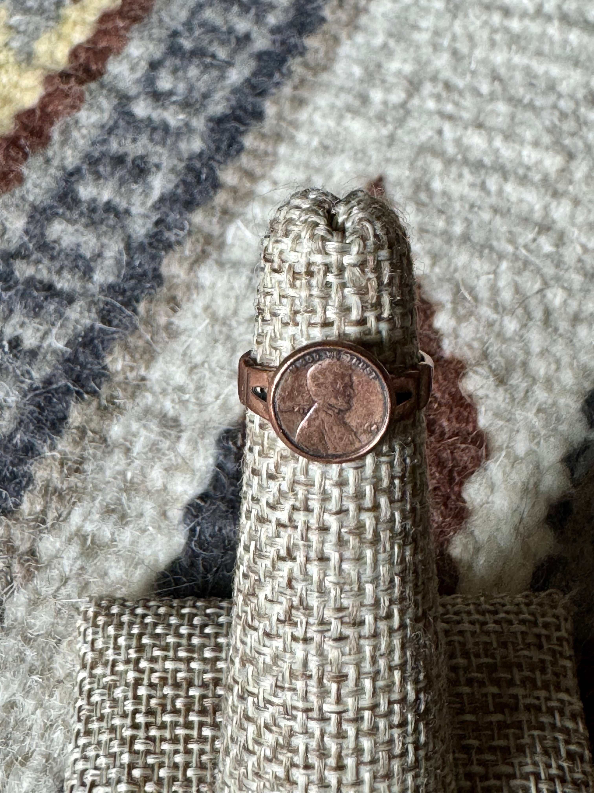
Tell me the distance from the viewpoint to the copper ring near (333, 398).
About 0.143 m
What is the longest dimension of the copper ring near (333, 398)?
About 0.020 m
